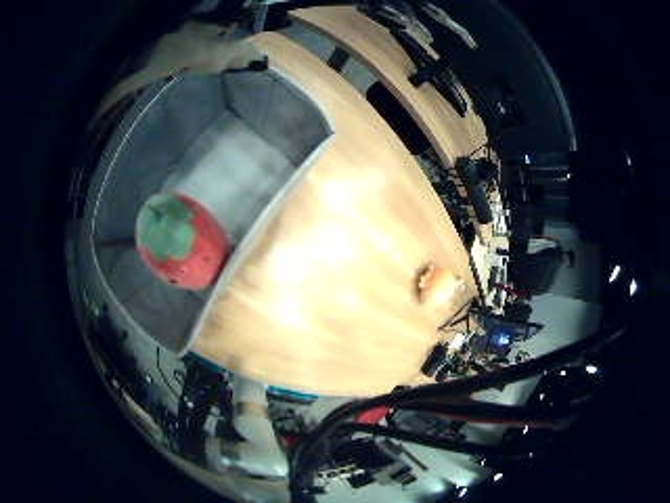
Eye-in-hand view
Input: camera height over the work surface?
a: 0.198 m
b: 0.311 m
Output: b
